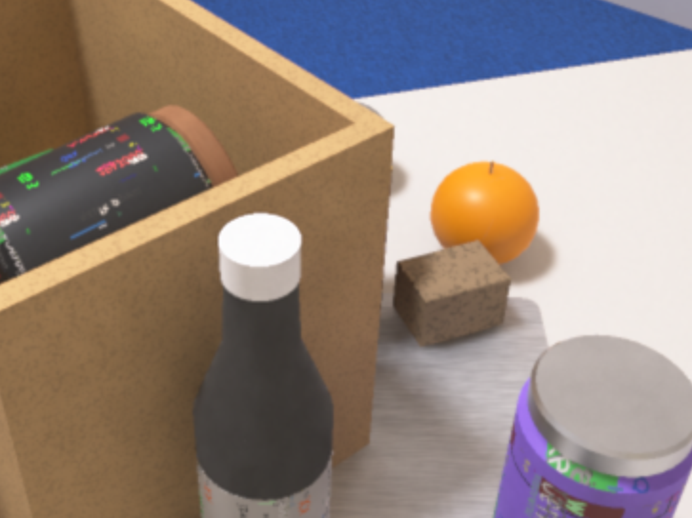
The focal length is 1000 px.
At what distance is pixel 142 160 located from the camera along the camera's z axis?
1.473ft

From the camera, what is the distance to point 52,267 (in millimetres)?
366

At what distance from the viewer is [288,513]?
0.427m

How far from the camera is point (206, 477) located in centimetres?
42.6

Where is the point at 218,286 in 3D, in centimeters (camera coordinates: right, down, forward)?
(-5.5, 1.2, 42.2)

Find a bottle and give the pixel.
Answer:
[264, 444]

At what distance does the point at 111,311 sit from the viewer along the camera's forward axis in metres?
0.386

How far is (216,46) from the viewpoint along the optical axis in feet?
1.681

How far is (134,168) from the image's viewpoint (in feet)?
1.463

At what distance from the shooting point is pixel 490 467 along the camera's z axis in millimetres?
581

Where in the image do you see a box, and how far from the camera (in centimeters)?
[450, 292], 63.2 centimeters
